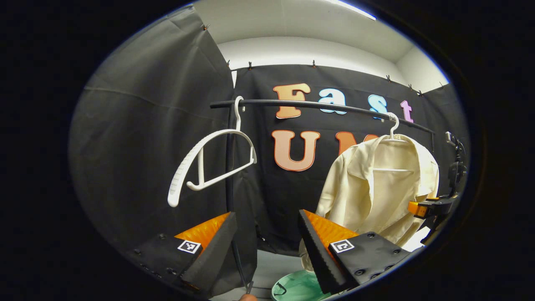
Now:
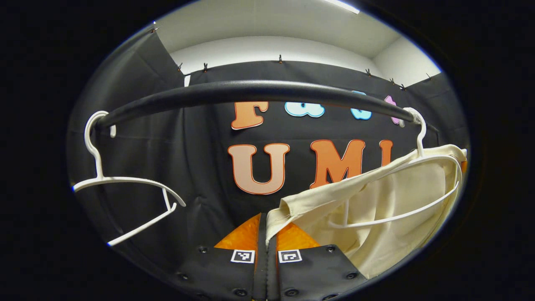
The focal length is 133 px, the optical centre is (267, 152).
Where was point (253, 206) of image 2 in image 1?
[286, 181]
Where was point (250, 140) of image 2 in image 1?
[289, 127]
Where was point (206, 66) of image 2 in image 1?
[250, 64]
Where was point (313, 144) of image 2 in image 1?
[337, 134]
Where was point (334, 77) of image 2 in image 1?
[358, 81]
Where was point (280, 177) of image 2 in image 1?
[310, 158]
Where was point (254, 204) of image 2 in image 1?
[287, 179]
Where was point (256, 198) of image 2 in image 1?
[289, 174]
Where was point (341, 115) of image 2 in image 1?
[362, 114]
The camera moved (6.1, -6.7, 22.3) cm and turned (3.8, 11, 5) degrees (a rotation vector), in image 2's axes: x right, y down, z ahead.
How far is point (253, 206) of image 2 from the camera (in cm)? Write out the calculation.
In image 1: (286, 181)
Lens distortion: too large to triangulate
Estimated depth ≈ 74.2 cm
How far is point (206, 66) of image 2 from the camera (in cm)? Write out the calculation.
In image 1: (250, 64)
Lens distortion: too large to triangulate
Estimated depth ≈ 79.6 cm
